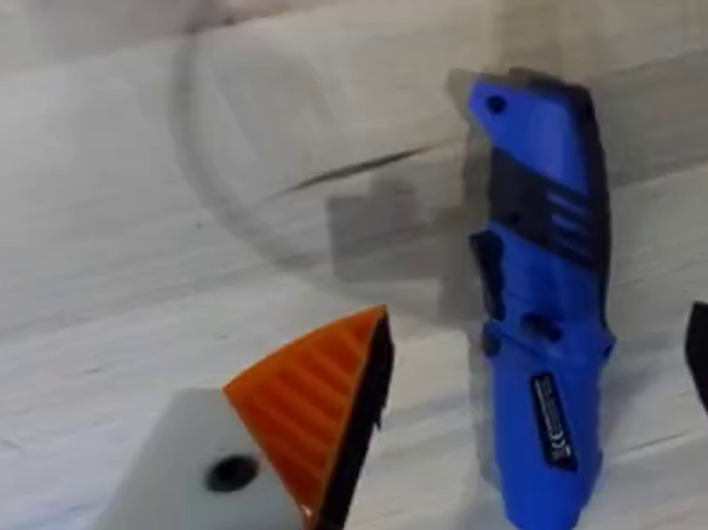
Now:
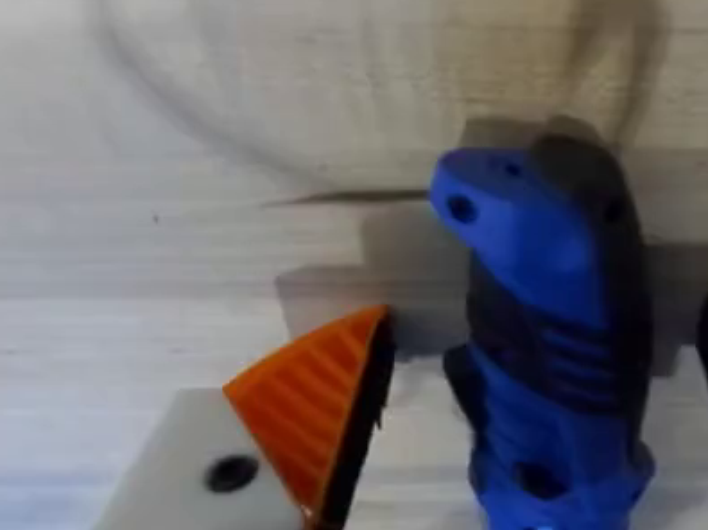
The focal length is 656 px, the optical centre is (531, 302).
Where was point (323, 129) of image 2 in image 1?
[308, 129]
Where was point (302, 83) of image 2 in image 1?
[289, 99]
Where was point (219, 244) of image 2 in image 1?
[246, 235]
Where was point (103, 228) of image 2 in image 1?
[161, 241]
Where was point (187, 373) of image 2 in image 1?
[232, 356]
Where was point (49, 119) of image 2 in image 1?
[121, 163]
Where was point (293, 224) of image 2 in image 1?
[297, 206]
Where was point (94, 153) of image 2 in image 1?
[153, 182]
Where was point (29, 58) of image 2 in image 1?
[108, 122]
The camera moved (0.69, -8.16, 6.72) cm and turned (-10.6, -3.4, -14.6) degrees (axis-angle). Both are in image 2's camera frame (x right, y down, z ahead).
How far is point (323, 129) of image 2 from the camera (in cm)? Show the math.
Same point in image 1: (308, 129)
Lens distortion: small
With the camera's turn undone = (308, 129) rotated by (10.6, 3.4, 14.6) degrees = (404, -54)
Disparity in y = -54 − 129 = -183 px
Pixels from centre = -54 − 302 = -356 px
Depth = (focal length × move down − pixels from centre × move ahead) ÷ disparity = (656 × (-8.16) − (-356) × 6.72) ÷ (-183) = (-5352.96 − (-2392.32)) ÷ (-183) = -2960.64 ÷ (-183) = 16.2 cm
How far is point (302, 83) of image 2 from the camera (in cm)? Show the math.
Same point in image 1: (289, 99)
Lens distortion: small
With the camera's turn undone = (289, 99) rotated by (10.6, 3.4, 14.6) degrees = (392, -93)
Disparity in y = -93 − 83 = -176 px
Pixels from centre = -93 − 302 = -395 px
Depth = (focal length × move down − pixels from centre × move ahead) ÷ disparity = (656 × (-8.16) − (-395) × 6.72) ÷ (-176) = (-5352.96 − (-2654.4)) ÷ (-176) = -2698.56 ÷ (-176) = 15.3 cm
